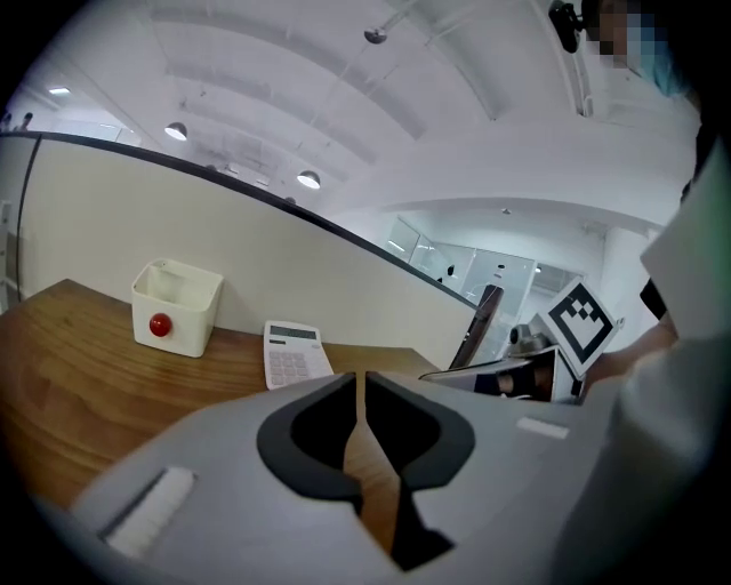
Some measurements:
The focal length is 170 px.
Depth of the calculator at x=295, y=353 from the viewer, in cm? Format: JSON Answer: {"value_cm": 28.8}
Determine whether pixel x=428, y=168 is positioned farther from the camera than pixel x=326, y=190. Format: JSON Answer: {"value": false}
Which has the larger distance to the camera, pixel x=331, y=338 or pixel x=337, y=386? Format: JSON Answer: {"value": "pixel x=331, y=338"}
Of pixel x=418, y=275 and pixel x=264, y=170, which has the smaller depth? Format: JSON Answer: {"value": "pixel x=418, y=275"}
I need the actual distance from pixel x=428, y=168 to the calculator at x=295, y=353, not the on-screen one. (in cm) Format: JSON Answer: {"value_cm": 294.8}
Compute the depth of pixel x=271, y=291 in camera coordinates. (in cm) Format: JSON Answer: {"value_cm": 31.3}
